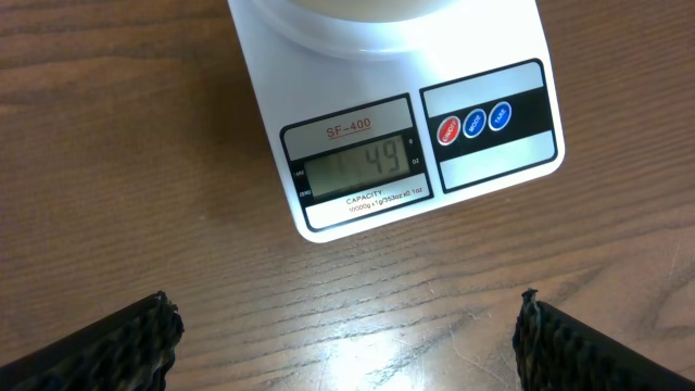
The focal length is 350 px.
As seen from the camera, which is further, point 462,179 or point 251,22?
point 462,179

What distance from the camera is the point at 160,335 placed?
0.286ft

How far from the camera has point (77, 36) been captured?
0.595 feet

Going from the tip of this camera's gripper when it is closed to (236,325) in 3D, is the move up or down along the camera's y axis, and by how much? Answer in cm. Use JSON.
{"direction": "down", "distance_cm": 3.6}

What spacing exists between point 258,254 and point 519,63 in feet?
0.556

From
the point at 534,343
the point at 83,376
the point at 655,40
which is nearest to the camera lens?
the point at 83,376

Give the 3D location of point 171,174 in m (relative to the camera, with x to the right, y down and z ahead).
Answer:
(-0.095, -0.012, 0.186)

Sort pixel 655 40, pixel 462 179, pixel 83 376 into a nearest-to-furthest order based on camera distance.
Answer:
pixel 83 376, pixel 462 179, pixel 655 40

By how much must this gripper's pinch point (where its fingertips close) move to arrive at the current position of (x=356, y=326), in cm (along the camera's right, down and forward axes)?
(0.5, 3.9, 10.1)

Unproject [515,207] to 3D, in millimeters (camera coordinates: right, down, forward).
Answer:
(96, 7, 203)

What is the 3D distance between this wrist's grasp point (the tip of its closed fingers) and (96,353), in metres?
0.056

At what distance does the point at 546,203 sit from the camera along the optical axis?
8.07 inches

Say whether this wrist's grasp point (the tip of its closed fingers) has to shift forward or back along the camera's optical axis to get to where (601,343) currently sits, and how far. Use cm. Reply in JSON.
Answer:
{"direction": "back", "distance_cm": 2.8}

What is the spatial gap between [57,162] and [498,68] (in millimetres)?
234

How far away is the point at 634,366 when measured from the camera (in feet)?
0.197

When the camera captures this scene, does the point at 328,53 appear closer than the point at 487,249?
Yes

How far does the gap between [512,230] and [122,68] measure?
23.1cm

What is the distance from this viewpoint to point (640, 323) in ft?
0.692

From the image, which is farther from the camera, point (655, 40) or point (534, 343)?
point (655, 40)

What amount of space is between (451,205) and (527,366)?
117 mm

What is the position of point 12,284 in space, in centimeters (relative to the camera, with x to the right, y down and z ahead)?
(-17.4, 4.5, 18.0)

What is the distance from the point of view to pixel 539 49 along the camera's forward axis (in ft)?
0.585

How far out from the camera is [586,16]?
0.676 feet

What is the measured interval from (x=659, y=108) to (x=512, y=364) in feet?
0.582

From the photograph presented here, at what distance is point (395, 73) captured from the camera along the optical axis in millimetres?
174

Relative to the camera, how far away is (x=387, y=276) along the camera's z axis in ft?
0.648

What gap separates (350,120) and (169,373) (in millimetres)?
165
